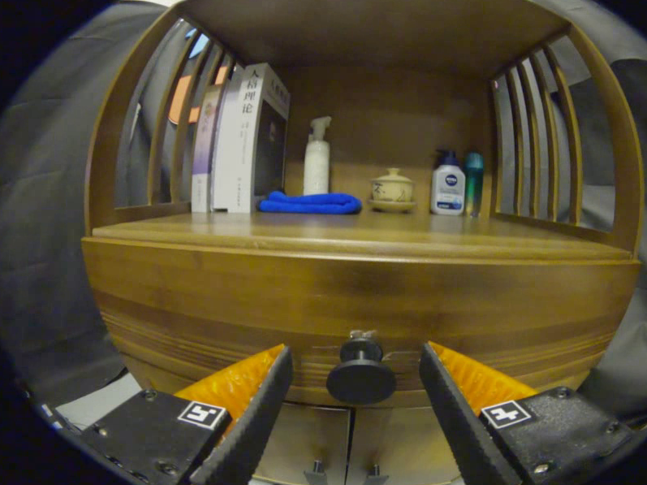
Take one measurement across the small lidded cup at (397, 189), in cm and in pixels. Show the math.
Real size ≈ 6.9 cm
Opposite edges: (371, 188), (413, 191)
Apparent size = √((413 − 371)² + (191 − 188)²) = 42 px
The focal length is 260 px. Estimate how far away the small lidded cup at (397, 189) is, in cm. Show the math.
Depth = focal length × real size ÷ apparent size = 260 × 6.9 ÷ 42 = 42.7 cm
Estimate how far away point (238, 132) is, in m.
0.30
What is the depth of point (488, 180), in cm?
47.2
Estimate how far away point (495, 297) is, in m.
0.15
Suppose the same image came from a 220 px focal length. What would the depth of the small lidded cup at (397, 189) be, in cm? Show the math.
Depth = focal length × real size ÷ apparent size = 220 × 6.9 ÷ 42 = 36.1 cm
